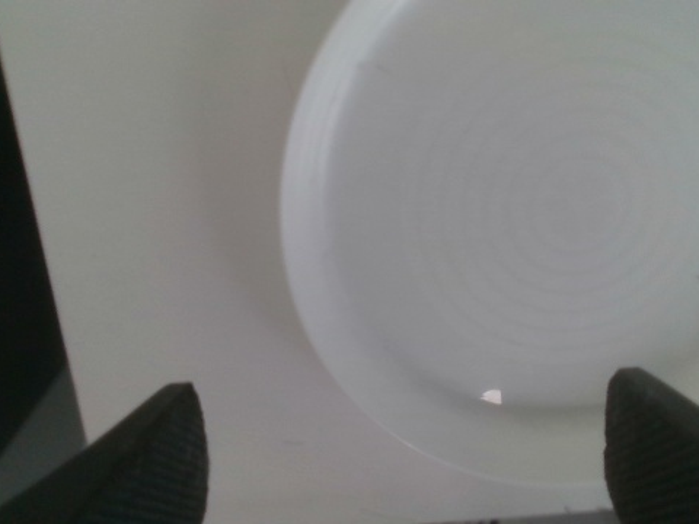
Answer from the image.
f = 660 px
Prompt: Point to the white bowl. Not visible? Then just say 'none'.
Response: (561, 232)

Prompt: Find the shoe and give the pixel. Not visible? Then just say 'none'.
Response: none

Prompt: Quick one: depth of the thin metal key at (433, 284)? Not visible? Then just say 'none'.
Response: none

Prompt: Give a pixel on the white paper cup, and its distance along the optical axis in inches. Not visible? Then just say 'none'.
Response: none

